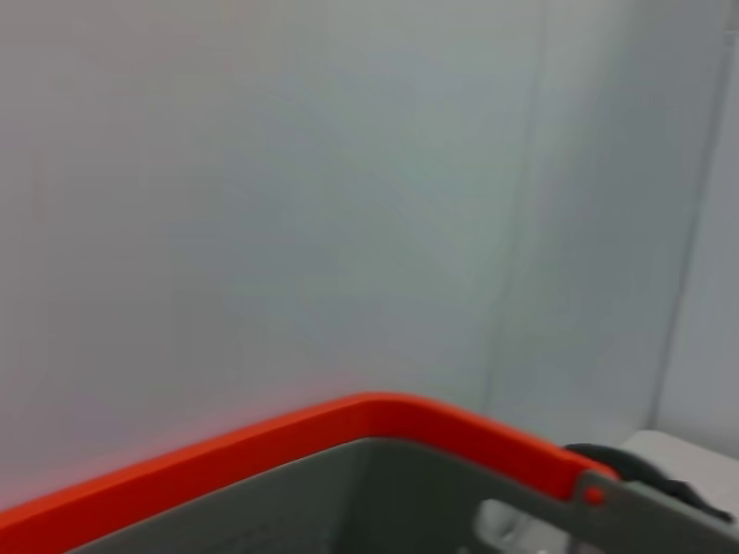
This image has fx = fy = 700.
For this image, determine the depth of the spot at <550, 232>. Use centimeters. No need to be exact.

approx. 54 cm

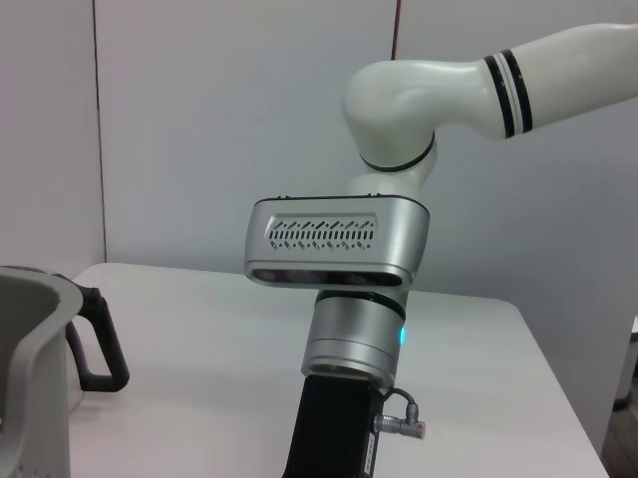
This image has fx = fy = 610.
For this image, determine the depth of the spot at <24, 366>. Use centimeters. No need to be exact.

approx. 23 cm

